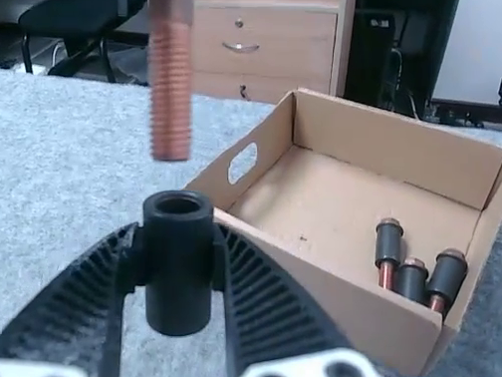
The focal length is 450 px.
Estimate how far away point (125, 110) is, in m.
0.535
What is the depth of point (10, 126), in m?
0.542
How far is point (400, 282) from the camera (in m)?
0.313
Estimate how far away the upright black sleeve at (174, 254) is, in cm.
13.1
